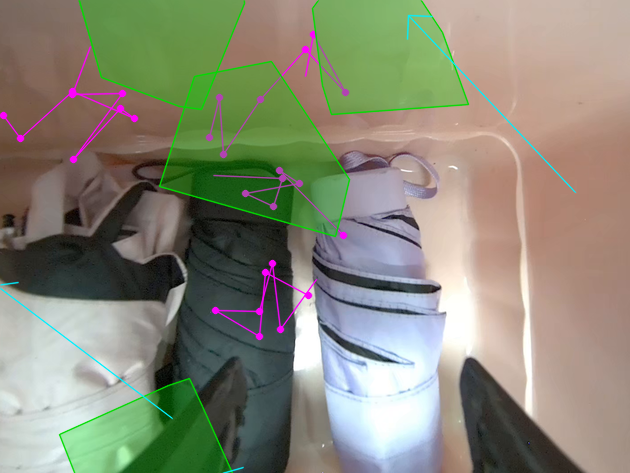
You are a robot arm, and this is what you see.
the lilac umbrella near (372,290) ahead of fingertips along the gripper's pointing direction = 5.5 centimeters.
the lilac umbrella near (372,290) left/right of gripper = Right.
